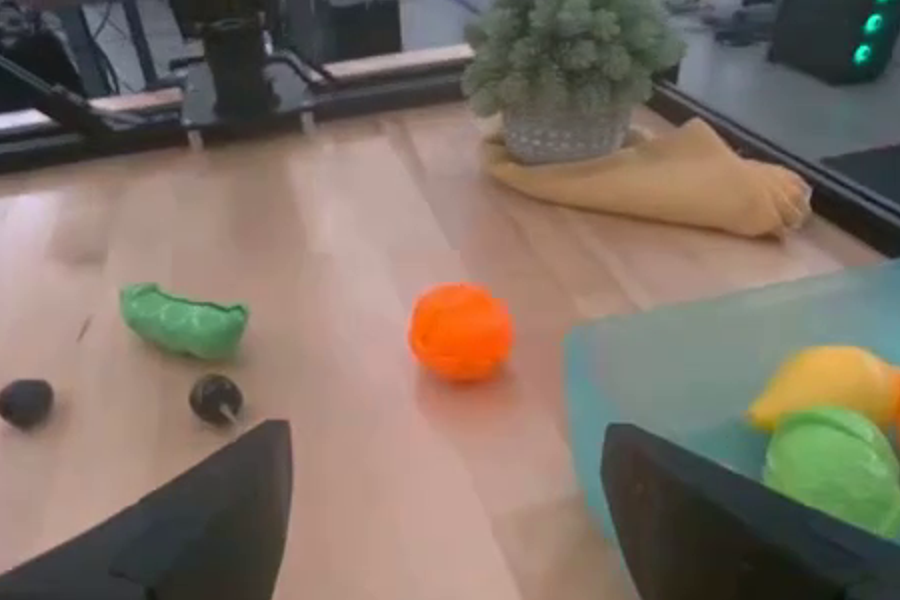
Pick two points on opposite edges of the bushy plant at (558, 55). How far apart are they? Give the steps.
Physical size ≈ 13.6 cm
Edge pixels: (475, 55), (681, 55)
Size in pixels = 681 − 475 = 206 px
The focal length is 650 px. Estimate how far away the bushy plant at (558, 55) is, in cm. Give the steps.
Distance from the camera = focal length × physical size ÷ size in pixels = 650 × 13.6 ÷ 206 = 42.9 cm
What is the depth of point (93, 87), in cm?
175.5
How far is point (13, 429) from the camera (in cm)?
33.3
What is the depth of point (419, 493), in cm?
28.2
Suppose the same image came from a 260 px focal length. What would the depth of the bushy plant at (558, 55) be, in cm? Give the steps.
Distance from the camera = focal length × physical size ÷ size in pixels = 260 × 13.6 ÷ 206 = 17.2 cm
